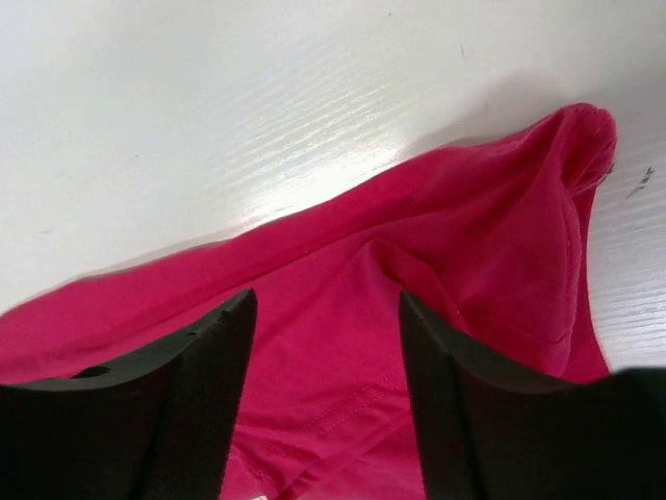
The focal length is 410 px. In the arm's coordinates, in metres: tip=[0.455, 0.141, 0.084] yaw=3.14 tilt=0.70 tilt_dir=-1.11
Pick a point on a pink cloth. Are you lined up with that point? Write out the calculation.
Pink cloth: at (477, 228)
Where the gripper would land if lowered vertically: (364, 265)
Error right in the picture ≈ 0.049 m
Error up in the picture ≈ 0.022 m
Picture right, in the arm's axes = (cos(yaw), sin(yaw)) = (cos(3.14), sin(3.14)) = (-1.000, 0.002)
Picture up, in the arm's axes = (-sin(yaw), cos(yaw)) = (-0.002, -1.000)
Move = error right × picture right + error up × picture up = 0.049 × (-1.000, 0.002) + 0.022 × (-0.002, -1.000) = (-0.049, -0.022) m
New position = tip + move = (0.455, 0.141) + (-0.049, -0.022) = (0.406, 0.119) m
Distance to move = √((-0.049)² + (-0.022)²) = 0.054 m
Lined up (within 0.02 m)? 0.054 ≥ 0.02, so no
